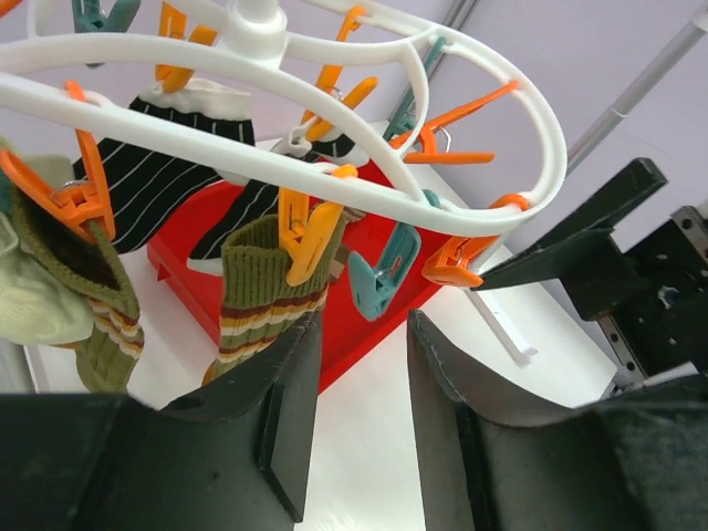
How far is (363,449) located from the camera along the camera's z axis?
521 millimetres

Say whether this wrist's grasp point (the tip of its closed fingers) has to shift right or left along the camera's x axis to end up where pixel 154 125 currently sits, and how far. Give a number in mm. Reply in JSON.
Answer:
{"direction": "left", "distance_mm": 74}

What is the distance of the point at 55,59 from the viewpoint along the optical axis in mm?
148

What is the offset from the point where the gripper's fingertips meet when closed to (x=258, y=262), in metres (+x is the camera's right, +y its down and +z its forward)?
(-0.051, -0.021, 0.063)

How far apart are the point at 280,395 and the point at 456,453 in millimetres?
33

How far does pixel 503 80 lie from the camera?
231 mm

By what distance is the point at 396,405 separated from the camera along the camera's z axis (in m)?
0.575

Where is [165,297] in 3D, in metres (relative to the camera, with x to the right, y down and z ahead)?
(-0.240, 0.038, 0.531)

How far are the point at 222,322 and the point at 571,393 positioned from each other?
0.673 metres

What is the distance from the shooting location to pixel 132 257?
1.773 ft

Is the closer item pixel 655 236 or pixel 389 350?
pixel 655 236

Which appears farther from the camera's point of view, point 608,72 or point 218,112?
point 608,72

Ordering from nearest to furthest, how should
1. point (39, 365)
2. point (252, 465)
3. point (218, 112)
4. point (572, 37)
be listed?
1. point (252, 465)
2. point (218, 112)
3. point (39, 365)
4. point (572, 37)

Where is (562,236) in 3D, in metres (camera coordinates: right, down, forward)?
(0.126, -0.019, 0.266)

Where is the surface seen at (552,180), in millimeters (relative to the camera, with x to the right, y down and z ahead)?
(90, -40, 200)

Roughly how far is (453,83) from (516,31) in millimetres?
156

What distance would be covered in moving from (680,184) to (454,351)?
0.755m

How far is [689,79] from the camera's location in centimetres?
62.0

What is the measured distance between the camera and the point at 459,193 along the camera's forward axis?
95.7cm

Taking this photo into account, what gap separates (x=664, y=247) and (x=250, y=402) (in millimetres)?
277

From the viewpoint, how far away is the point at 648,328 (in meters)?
0.266

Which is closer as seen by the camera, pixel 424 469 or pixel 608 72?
pixel 424 469

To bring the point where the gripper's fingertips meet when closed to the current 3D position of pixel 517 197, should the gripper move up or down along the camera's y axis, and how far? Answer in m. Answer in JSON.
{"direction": "up", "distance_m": 0.050}

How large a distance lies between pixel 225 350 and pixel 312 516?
29.6 centimetres

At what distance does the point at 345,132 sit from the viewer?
16.7 centimetres

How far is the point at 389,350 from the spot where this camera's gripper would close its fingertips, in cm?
48.6

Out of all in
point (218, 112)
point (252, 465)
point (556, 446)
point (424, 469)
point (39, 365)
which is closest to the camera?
point (556, 446)
